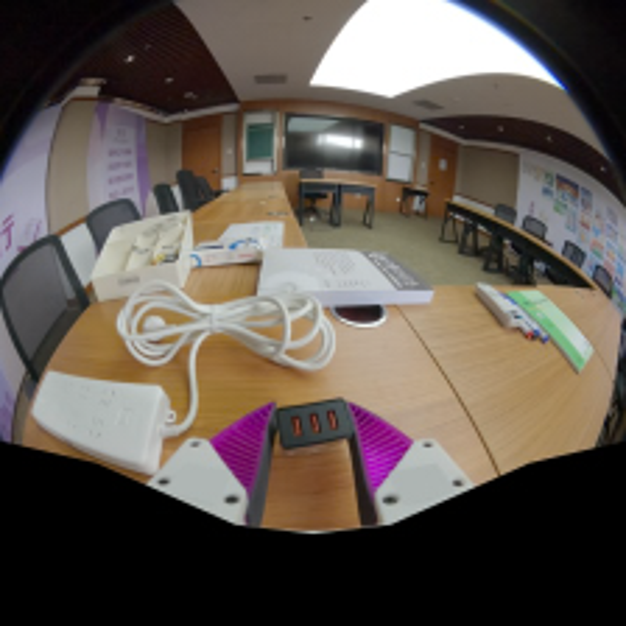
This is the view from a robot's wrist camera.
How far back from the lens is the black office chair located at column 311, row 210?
4300 mm.
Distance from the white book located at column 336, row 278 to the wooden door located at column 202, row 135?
5671 mm.
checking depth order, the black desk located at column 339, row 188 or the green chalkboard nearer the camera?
The black desk.
